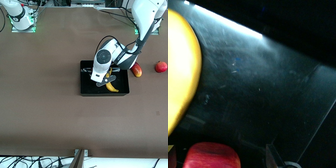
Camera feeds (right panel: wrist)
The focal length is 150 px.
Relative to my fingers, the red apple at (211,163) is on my left.
